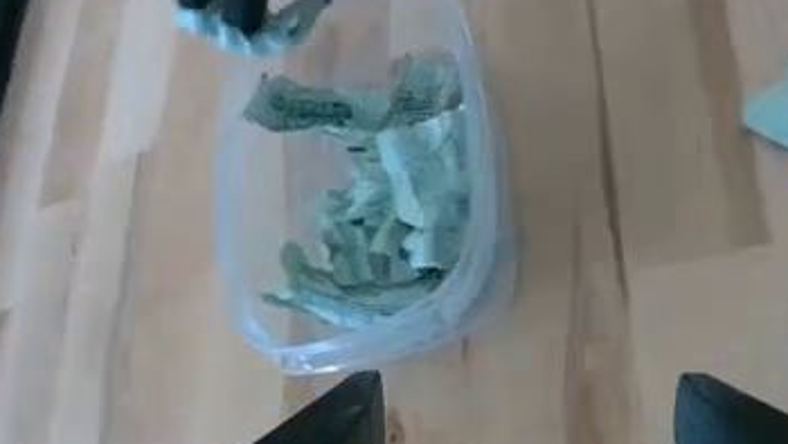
The tub at column 370, row 181 is located 13 cm from the end effector's fingertips.
